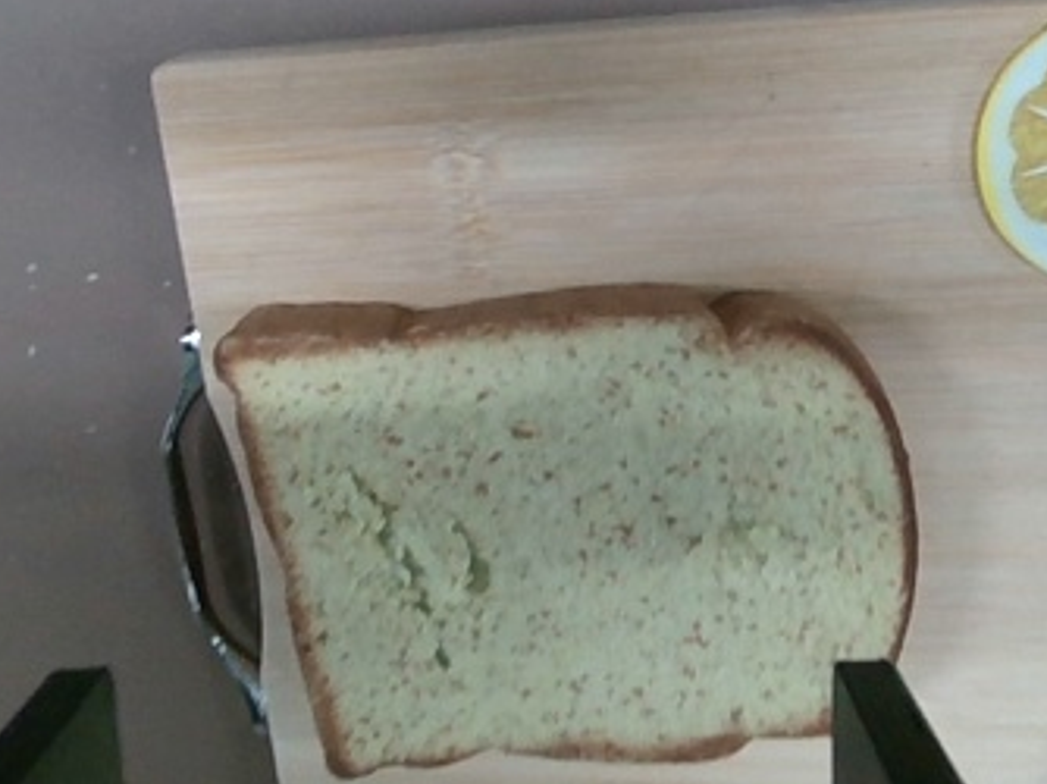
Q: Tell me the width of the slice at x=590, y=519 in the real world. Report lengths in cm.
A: 14.2 cm
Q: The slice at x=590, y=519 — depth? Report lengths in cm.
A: 26.7 cm
